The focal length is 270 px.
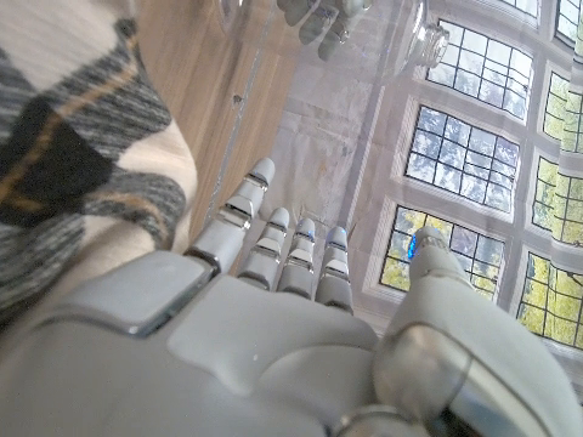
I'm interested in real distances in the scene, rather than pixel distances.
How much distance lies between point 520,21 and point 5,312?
1.016 m

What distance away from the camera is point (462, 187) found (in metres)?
0.580

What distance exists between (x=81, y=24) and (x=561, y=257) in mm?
925

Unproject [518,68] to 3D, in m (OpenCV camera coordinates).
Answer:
(0.576, -0.352, 0.638)

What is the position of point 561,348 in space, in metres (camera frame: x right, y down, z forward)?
(0.654, 0.292, 0.577)

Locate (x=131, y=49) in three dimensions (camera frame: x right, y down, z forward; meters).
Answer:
(-0.068, -0.067, 0.127)

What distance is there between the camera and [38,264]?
0.094 meters

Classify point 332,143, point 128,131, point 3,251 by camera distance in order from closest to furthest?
point 3,251, point 128,131, point 332,143

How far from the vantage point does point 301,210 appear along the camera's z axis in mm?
574

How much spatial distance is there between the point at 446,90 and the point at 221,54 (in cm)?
58.4

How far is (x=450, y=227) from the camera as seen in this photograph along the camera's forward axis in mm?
565

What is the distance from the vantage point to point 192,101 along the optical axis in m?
0.213

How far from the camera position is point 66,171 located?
111 mm

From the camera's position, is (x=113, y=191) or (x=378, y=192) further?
(x=378, y=192)

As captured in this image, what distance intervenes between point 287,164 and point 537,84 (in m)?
0.674

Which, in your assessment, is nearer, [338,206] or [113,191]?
[113,191]

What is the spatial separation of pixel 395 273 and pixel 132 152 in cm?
52.1

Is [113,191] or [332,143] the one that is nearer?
[113,191]

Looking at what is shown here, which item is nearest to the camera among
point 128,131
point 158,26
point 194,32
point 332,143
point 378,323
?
point 128,131

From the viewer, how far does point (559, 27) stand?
66.8 centimetres

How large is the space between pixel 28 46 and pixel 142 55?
0.069 metres

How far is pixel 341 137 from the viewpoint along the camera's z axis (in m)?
0.598

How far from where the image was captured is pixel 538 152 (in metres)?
0.614
